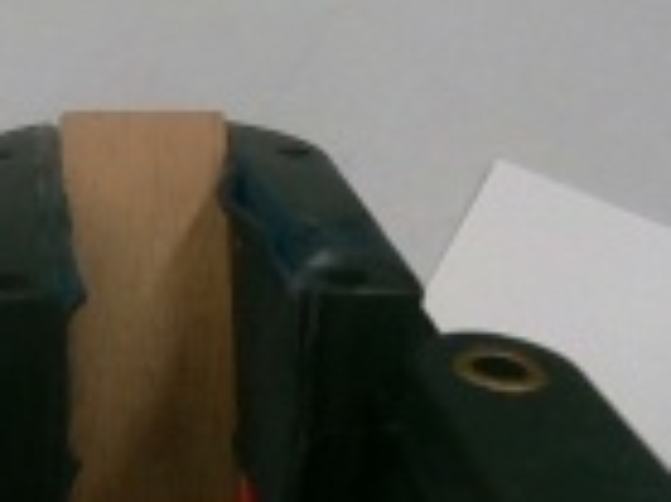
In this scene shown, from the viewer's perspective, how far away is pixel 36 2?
287 mm

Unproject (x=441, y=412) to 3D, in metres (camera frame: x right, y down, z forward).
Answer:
(0.007, 0.012, 0.079)

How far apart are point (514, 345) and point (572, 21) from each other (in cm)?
21.6

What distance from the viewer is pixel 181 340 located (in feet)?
0.34

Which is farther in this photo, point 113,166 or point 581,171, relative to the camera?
point 581,171

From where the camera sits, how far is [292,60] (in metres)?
0.28

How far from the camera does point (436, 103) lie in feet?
0.90

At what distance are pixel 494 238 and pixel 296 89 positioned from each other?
0.206 feet

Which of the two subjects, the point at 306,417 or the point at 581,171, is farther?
the point at 581,171

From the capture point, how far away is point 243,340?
4.02 inches

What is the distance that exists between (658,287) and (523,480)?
0.19 metres

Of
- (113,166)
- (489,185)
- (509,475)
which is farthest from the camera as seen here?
(489,185)

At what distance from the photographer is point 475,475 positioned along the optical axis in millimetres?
72

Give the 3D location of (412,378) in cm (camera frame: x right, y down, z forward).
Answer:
(0.5, 1.0, 8.4)

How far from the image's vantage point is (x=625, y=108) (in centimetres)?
27.7

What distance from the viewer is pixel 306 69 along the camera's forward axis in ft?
0.92

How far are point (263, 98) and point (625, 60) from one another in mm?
89

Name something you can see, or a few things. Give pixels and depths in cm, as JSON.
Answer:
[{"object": "small brown wooden block", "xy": [152, 296], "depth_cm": 10.4}]
